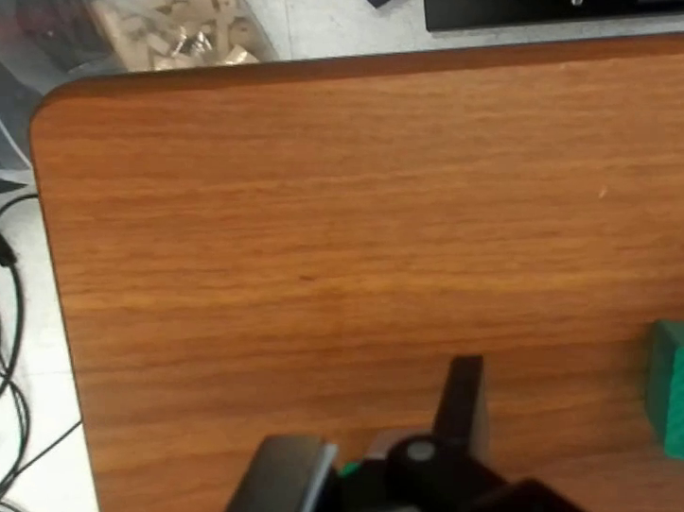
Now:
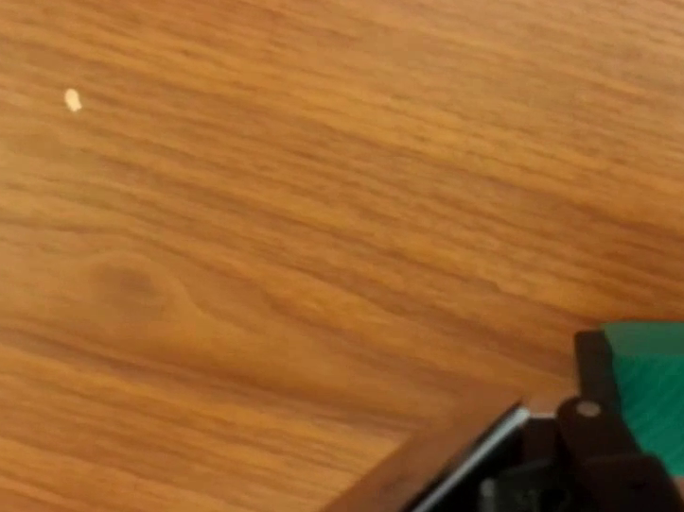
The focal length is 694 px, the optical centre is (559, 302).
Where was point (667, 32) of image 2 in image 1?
out of view
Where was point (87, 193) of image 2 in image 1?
out of view
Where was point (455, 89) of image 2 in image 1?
out of view
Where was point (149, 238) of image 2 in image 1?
out of view
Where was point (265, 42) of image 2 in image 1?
out of view
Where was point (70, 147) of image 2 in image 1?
out of view
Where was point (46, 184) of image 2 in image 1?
out of view
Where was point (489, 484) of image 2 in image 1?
on the gripper
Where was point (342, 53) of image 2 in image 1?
out of view
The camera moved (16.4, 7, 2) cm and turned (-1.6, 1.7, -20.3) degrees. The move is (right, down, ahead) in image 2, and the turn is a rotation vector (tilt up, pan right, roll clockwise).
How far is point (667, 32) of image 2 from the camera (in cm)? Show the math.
Same point in image 1: out of view, so can't triangulate
Estimated depth ≈ 17.4 cm
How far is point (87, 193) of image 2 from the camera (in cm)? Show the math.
Same point in image 1: out of view, so can't triangulate
Estimated depth ≈ 18.9 cm
